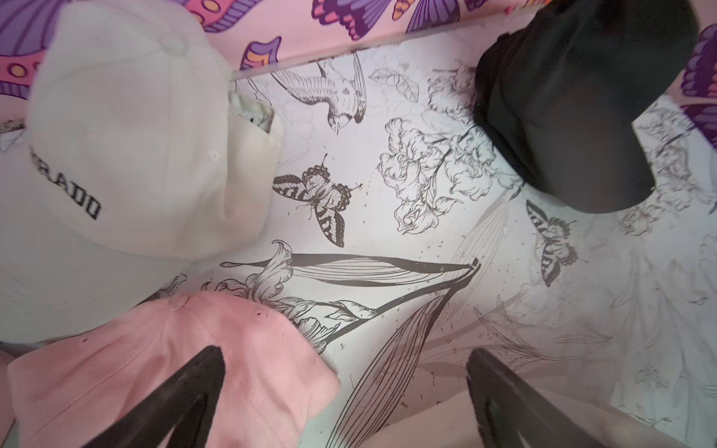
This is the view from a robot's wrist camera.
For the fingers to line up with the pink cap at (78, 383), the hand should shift 0.169 m left.
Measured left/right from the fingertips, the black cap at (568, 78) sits 0.203 m right.
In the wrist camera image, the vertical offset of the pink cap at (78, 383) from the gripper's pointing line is 0.071 m down.
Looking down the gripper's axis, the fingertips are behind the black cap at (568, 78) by 0.195 m.
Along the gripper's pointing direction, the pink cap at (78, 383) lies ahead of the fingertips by 0.035 m.
